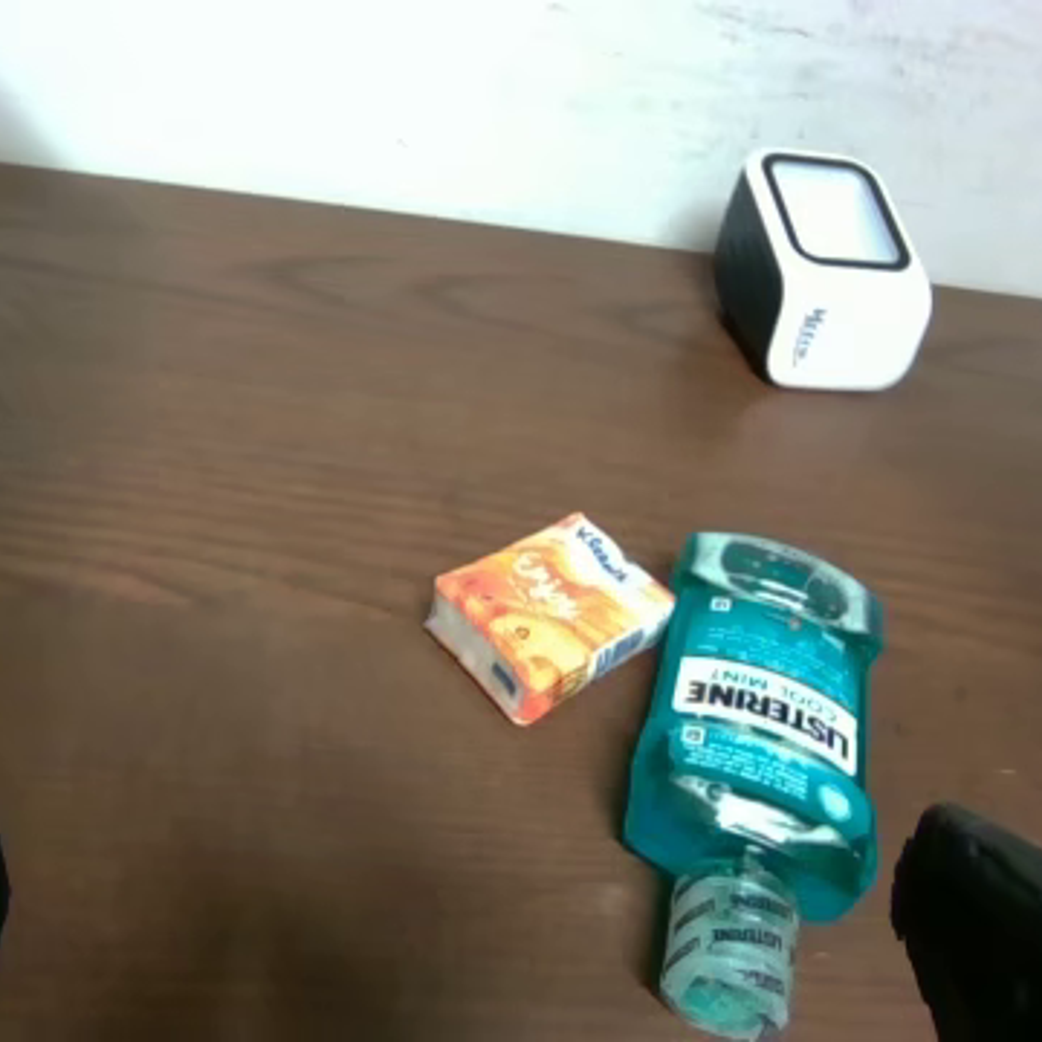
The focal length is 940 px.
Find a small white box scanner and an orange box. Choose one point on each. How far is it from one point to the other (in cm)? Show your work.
Small white box scanner: pixel (820, 273), depth ~ 47.0 cm
Orange box: pixel (548, 609), depth ~ 31.5 cm
Gap across the image ~ 21.8 cm
Depth gap = 47.0 - 31.5 = 15.5 cm
Total distance = sqrt(gap across the image**2 + depth gap**2) = sqrt(21.8**2 + 15.5**2) = 26.7 cm
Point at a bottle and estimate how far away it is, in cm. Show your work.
Pixel: (748, 814)
Opposite edges: (633, 783), (864, 789)
Size in pixels = sqrt((864 - 633)**2 + (789 - 783)**2) = 231 px
Physical size ~ 6.6 cm
Depth = focal length * physical size / size in pixels = 940 * 6.6 / 231 = 26.9 cm
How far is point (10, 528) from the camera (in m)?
0.34
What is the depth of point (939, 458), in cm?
47.8
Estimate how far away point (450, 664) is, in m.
0.33
